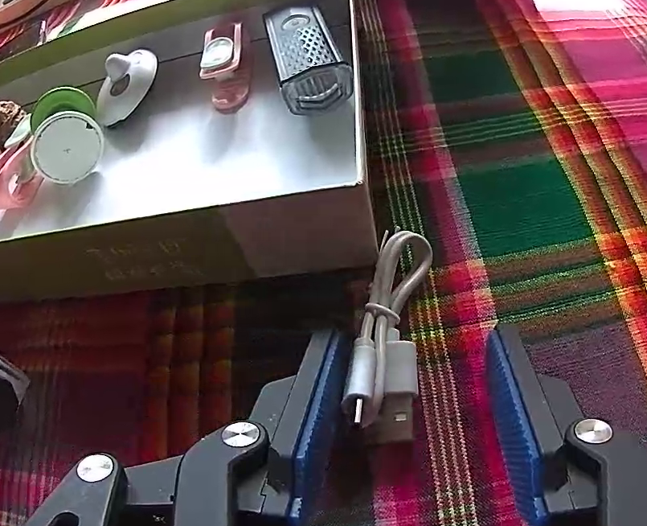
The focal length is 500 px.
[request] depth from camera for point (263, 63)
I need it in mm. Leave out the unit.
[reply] 219
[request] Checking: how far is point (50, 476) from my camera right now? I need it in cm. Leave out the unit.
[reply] 13
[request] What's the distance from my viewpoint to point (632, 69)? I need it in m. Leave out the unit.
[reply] 0.18
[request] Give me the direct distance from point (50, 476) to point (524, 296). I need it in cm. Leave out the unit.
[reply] 16
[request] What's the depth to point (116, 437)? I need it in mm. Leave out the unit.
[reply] 134
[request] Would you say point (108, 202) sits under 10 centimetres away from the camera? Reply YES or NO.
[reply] NO
